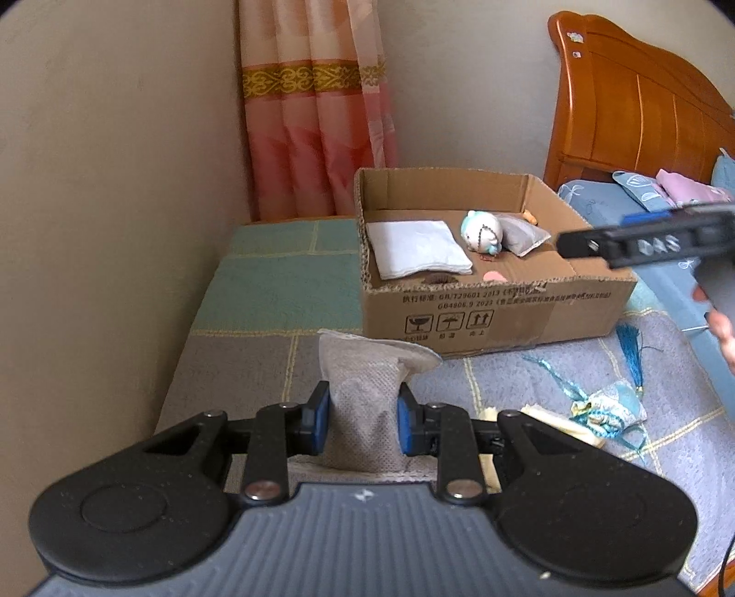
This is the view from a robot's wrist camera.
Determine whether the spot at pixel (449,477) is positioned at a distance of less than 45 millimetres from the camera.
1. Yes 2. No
2
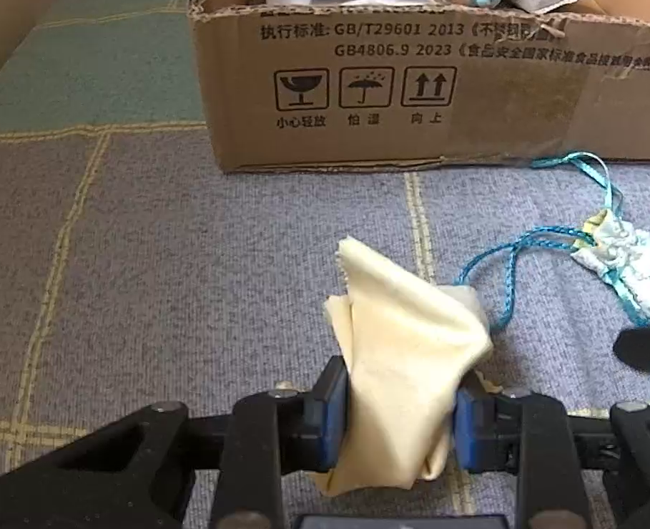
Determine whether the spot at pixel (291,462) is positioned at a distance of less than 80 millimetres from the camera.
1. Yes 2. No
2
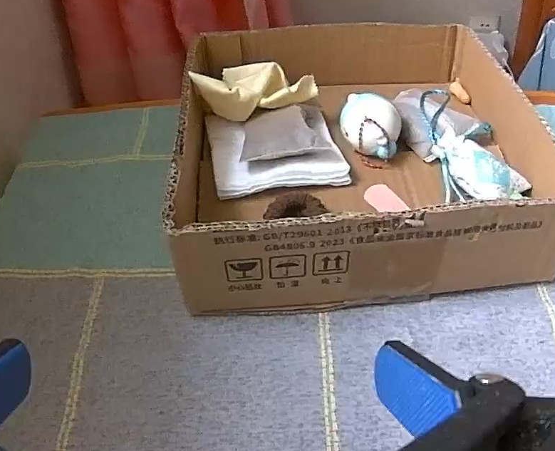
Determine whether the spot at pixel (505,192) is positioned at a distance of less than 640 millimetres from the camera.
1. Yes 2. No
1
